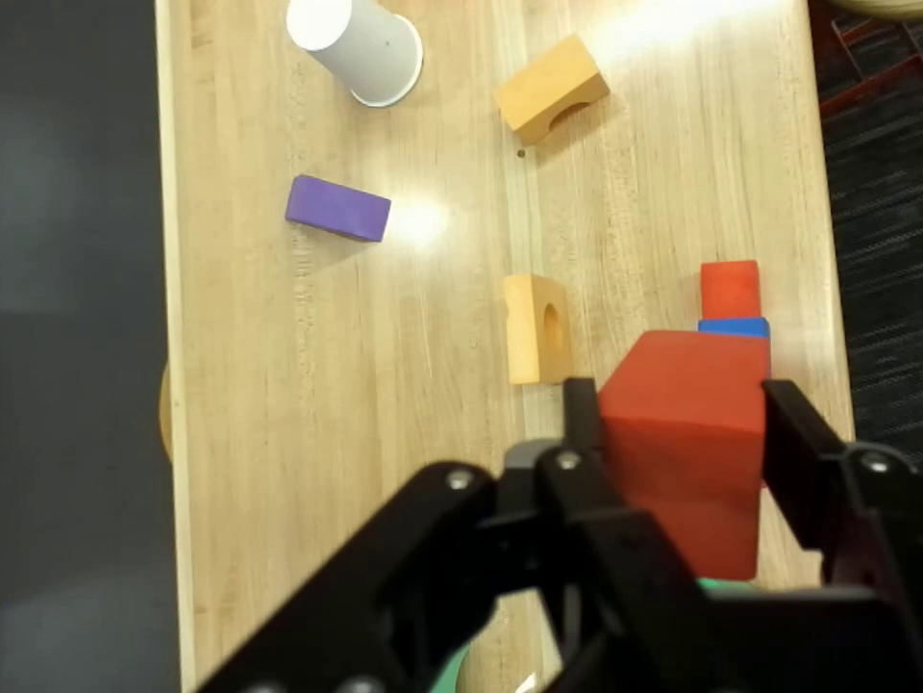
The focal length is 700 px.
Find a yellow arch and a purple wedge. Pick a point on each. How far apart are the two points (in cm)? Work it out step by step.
Yellow arch: at (550, 88), depth ≈ 51.5 cm
Purple wedge: at (338, 206), depth ≈ 58.0 cm
Offset across the image ≈ 18.9 cm
Depth offset = 58.0 − 51.5 = 6.5 cm
Total distance = √(offset across the image² + depth offset²) = √(18.9² + 6.5²) = 20.0 cm
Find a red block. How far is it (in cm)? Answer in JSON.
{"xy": [684, 453], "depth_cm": 14.4}
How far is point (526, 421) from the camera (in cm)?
55.6
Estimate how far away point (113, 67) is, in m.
2.437
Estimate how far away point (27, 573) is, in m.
2.489
